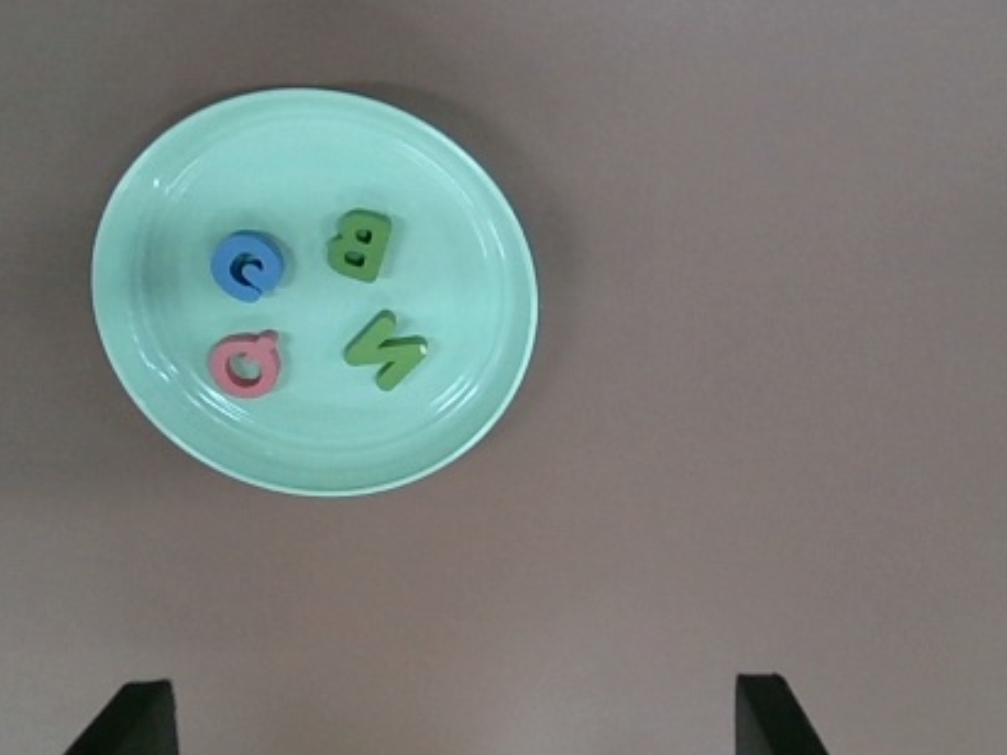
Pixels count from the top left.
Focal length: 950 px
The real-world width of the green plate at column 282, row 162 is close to 20 cm.
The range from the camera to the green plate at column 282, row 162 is 41 cm.
